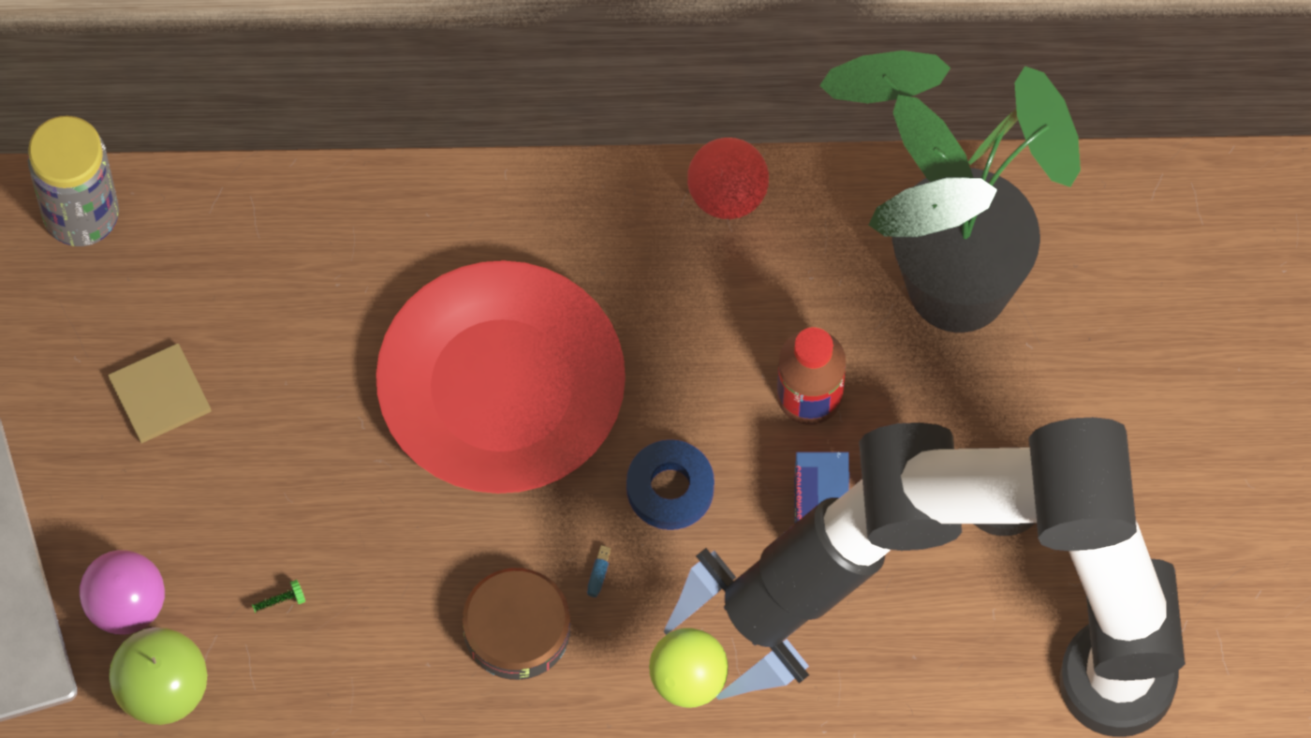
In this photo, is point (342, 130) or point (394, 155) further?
point (342, 130)

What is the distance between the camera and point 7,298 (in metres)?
4.425

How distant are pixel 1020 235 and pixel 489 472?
466mm

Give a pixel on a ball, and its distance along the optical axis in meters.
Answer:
[122,592], 4.266 meters

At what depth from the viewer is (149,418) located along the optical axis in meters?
4.378

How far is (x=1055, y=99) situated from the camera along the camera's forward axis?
423.4cm

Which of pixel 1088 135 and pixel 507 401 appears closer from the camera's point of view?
pixel 507 401

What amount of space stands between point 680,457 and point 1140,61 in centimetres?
71.0

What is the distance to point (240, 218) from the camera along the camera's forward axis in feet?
14.601

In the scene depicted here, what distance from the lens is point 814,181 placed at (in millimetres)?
4464

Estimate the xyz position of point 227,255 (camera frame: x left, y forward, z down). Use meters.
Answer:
(0.351, 4.439, -0.093)

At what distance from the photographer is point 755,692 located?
14.130 ft

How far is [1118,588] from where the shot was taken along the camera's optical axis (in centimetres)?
400.2

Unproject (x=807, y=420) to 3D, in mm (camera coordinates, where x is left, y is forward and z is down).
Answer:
(-123, 4379, 42)

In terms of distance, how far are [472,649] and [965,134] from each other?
36.02 inches

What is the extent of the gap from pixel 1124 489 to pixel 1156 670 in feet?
1.173

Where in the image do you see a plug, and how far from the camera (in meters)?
[598,572], 4.328 meters

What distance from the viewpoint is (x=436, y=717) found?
4298 mm
